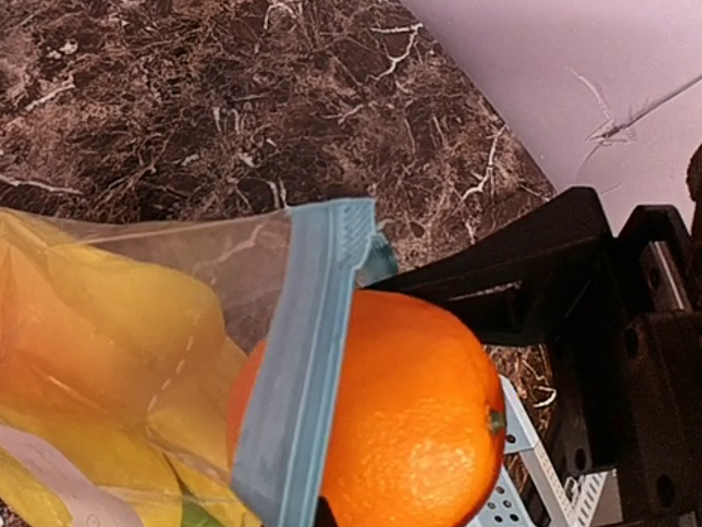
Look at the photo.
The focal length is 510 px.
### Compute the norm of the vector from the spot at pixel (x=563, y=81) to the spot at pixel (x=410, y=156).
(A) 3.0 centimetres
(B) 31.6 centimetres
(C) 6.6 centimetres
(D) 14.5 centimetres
(B)

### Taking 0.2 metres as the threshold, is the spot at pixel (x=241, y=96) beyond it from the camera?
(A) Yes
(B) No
(A)

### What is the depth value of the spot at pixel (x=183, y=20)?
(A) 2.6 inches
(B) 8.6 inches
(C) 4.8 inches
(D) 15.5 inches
(D)

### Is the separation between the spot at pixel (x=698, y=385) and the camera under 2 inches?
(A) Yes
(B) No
(B)

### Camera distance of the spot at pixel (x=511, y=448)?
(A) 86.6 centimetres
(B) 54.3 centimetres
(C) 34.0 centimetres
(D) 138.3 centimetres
(C)

